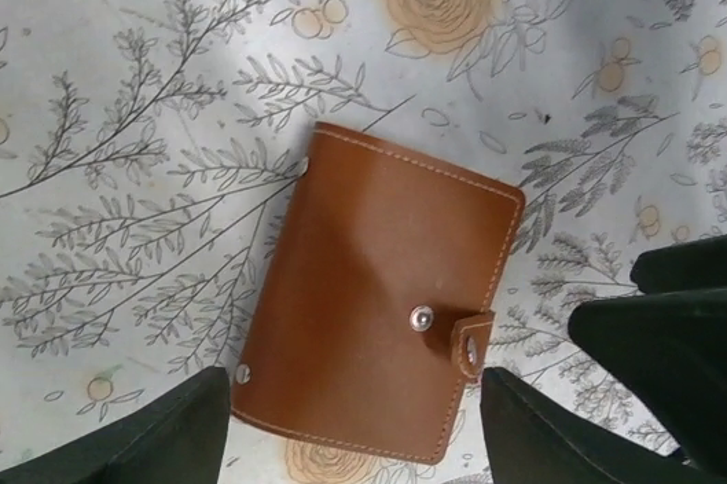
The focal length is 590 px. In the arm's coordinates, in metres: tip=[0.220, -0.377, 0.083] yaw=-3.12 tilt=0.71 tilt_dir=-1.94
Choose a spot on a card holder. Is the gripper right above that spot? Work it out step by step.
Card holder: at (364, 349)
Spot straight below the gripper: (312, 321)
Gap right in the image ≈ 0.017 m
Gap up in the image ≈ -0.010 m
Image right, in the arm's axes = (cos(yaw), sin(yaw)) = (cos(-3.12), sin(-3.12)) = (-1.000, -0.022)
Image up, in the arm's axes = (-sin(yaw), cos(yaw)) = (0.022, -1.000)
Move = gap right · image right + gap up · image up = 0.017 · (-1.000, -0.022) + (-0.010) · (0.022, -1.000) = (-0.017, 0.010) m
Goal = tip + move = (0.220, -0.377) + (-0.017, 0.010) = (0.203, -0.367) m
Distance to move = √((-0.017)² + 0.010²) = 0.01972 m
Lined up (within 0.02 m)? 0.01972 < 0.02, so yes
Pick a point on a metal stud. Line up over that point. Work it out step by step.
Metal stud: at (421, 315)
Spot straight below the gripper: (312, 321)
Gap right in the image ≈ 0.037 m
Gap up in the image ≈ 0.000 m
Image right, in the arm's axes = (cos(yaw), sin(yaw)) = (cos(-3.12), sin(-3.12)) = (-1.000, -0.022)
Image up, in the arm's axes = (-sin(yaw), cos(yaw)) = (0.022, -1.000)
Move = gap right · image right + gap up · image up = 0.037 · (-1.000, -0.022) + 0.000 · (0.022, -1.000) = (-0.037, -0.001) m
Goal = tip + move = (0.220, -0.377) + (-0.037, -0.001) = (0.183, -0.378) m
Distance to move = √((-0.037)² + (-0.001)²) = 0.037 m
Lined up before the move (within 0.02 m)? 0.037 ≥ 0.02, so no
